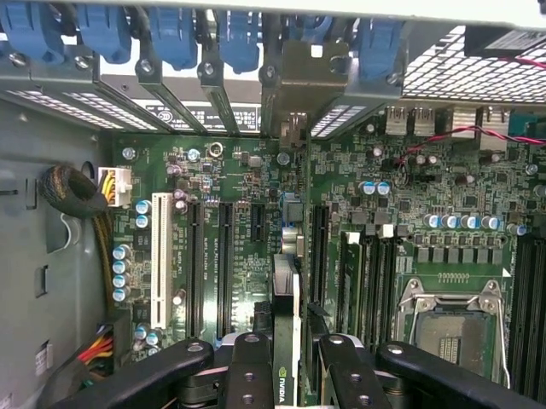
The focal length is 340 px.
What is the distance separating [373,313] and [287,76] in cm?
17.9

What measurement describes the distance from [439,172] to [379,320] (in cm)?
10.9

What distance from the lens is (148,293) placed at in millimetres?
222

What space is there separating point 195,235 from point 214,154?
0.054 meters

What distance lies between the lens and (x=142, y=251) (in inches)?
8.61

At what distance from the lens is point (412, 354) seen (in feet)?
0.313

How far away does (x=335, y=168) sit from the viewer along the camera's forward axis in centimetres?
22.3

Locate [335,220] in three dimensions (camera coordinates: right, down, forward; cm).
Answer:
(4.2, 0.8, 22.4)

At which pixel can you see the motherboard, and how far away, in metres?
(409,196), 0.225 metres

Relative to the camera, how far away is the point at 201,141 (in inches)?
8.58

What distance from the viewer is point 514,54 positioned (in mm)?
94

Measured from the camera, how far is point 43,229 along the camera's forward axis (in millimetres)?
161

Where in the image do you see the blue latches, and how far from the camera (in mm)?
[240,35], 96 mm

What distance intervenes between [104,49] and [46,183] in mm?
85

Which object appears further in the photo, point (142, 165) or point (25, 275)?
point (142, 165)

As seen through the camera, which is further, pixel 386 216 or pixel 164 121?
pixel 386 216

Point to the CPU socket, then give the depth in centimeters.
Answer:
[448, 319], 23.1 centimeters

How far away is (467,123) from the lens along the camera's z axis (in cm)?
19.7

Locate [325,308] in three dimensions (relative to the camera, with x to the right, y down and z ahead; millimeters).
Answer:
(36, 67, 227)

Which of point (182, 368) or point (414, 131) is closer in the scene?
point (182, 368)

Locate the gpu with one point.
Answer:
(286, 298)
